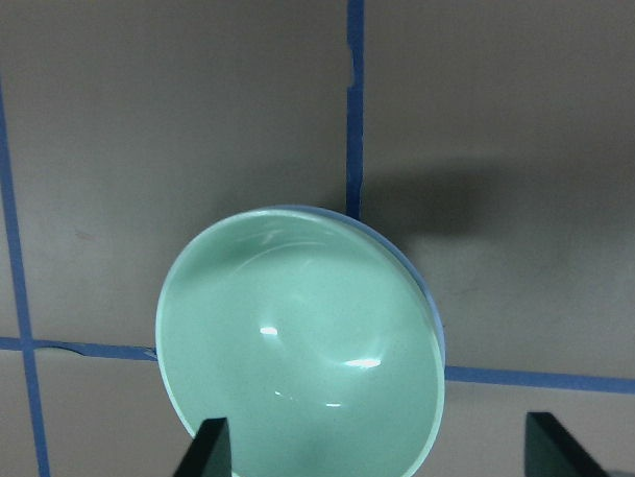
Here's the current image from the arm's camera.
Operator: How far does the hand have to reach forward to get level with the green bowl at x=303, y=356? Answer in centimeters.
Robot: Along the tool axis, the green bowl at x=303, y=356 sits beyond the tool tip by 14.0 cm.
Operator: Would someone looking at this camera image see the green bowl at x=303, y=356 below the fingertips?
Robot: No.
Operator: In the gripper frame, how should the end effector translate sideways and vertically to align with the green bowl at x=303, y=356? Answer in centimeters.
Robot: To center the green bowl at x=303, y=356 on the tool axis, the gripper moves 3.3 cm left and 2.3 cm down.
